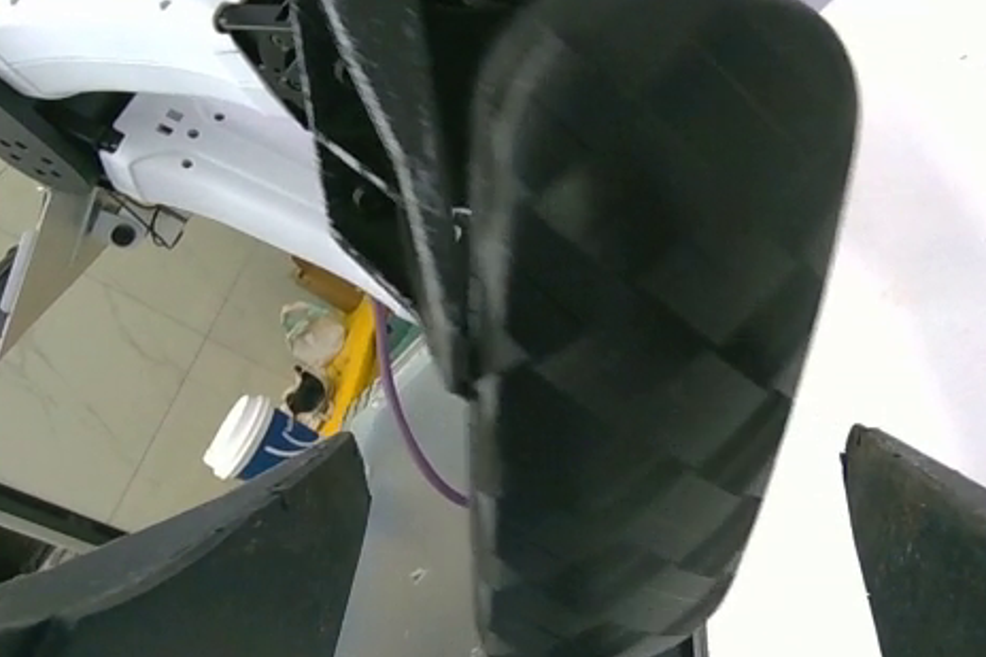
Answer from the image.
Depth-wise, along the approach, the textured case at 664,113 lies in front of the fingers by 0.5 inches.
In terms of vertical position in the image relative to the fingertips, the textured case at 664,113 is further up.
